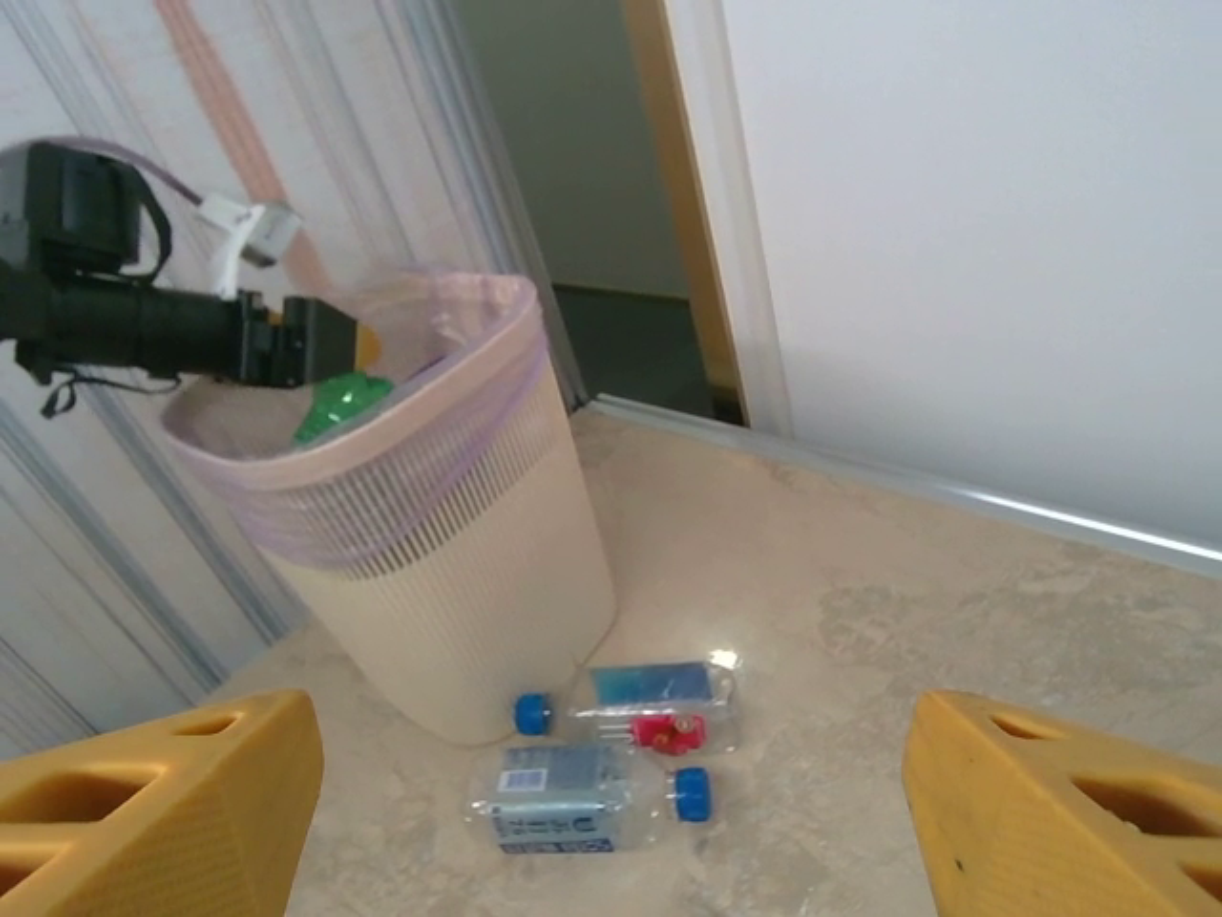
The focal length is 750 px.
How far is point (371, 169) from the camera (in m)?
0.803
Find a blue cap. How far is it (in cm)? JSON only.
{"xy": [694, 791], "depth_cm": 47.3}
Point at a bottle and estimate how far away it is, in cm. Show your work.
Pixel: (592, 797)
Opposite edges: (470, 802), (710, 793)
Span in the image = √((710 − 470)² + (802 − 793)²) = 240 px
True span ≈ 15.7 cm
Distance = focal length × true span / span in the image = 750 × 15.7 / 240 = 49.1 cm
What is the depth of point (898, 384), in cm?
75.9
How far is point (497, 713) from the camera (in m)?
0.576
